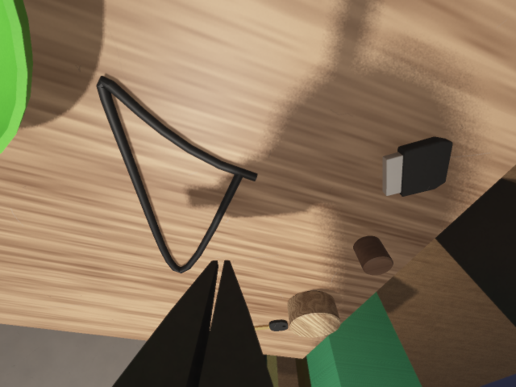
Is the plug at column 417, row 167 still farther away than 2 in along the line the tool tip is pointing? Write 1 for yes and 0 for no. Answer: 0
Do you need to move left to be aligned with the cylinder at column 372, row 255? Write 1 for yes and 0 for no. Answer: 0
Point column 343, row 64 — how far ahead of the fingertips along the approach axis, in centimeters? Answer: 3 cm
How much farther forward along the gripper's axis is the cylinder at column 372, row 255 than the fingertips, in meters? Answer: 0.02 m
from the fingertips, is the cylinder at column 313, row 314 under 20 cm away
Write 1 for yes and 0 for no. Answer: 1
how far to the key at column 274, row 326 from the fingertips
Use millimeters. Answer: 171 mm
